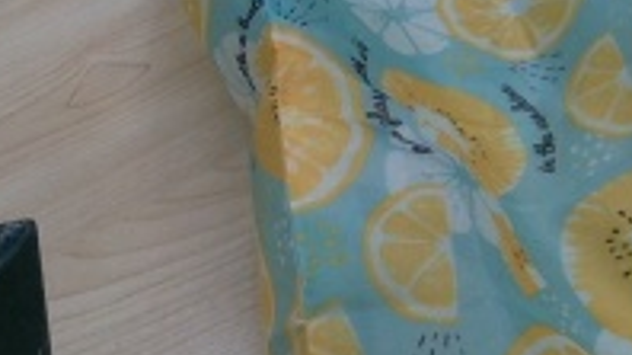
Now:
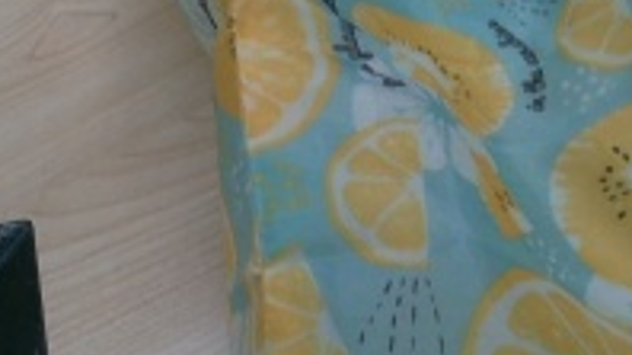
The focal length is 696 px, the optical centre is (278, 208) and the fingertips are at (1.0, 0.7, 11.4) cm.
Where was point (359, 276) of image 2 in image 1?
[395, 330]
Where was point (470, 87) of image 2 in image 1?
[486, 149]
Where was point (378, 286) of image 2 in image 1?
[413, 339]
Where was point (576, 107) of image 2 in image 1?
[584, 171]
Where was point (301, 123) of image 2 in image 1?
[339, 186]
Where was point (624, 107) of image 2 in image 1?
[628, 173]
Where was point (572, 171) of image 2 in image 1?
[582, 231]
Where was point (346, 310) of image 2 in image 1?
out of view
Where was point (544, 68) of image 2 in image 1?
[553, 133]
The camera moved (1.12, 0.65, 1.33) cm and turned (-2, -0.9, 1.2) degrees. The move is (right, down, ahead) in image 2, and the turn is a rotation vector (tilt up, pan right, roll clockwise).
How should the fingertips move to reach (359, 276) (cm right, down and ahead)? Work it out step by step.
Match in image 1: (395, 330)
Lens distortion: small
Corrected for the turn = (395, 330) rotated by (2, 0.9, -1.2) degrees = (408, 303)
Parallax in x = 408 - 359 = 49 px
Pixels from centre = 408 - 278 = 130 px
Depth = (focal length * move right - pixels from centre * move ahead) / parallax = (696 * 1.12 - 130 * 1.33) / 49 = (779.52 - 172.9) / 49 = 606.62 / 49 = 12.4 cm
Right of the camera = (x - centre x) * depth / focal length = (359 - 278) * 12.4 / 696 = 1.4 cm
Down from the camera = (y - centre y) * depth / focal length = (276 - 208) * 12.4 / 696 = 1.2 cm
From the fingertips = (right, down, depth) - fingertips = (1.4, 1.2, 12.4) - (1.0, 0.7, 11.4) = (0.4, 0.5, 1.0) cm
Between the fingers? maybe
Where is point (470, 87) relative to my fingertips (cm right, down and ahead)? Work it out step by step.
Match in image 1: (486, 149)
Lens distortion: small
Corrected for the turn = (486, 149) rotated by (2, 0.9, -1.2) degrees = (497, 120)
Parallax in y = 120 - 87 = 33 px
Pixels from centre = 120 - 208 = -88 px
Depth = (focal length * move down - pixels from centre * move ahead) / parallax = (696 * 0.65 - (-88) * 1.33) / 33 = (452.4 - (-117.04)) / 33 = 569.44 / 33 = 17.3 cm
Right of the camera = (x - centre x) * depth / focal length = (470 - 278) * 17.3 / 696 = 4.8 cm
Down from the camera = (y - centre y) * depth / focal length = (87 - 208) * 17.3 / 696 = -3.0 cm
From the fingertips = (right, down, depth) - fingertips = (4.8, -3.0, 17.3) - (1.0, 0.7, 11.4) = (3.8, -3.7, 5.9) cm
Between the fingers? no
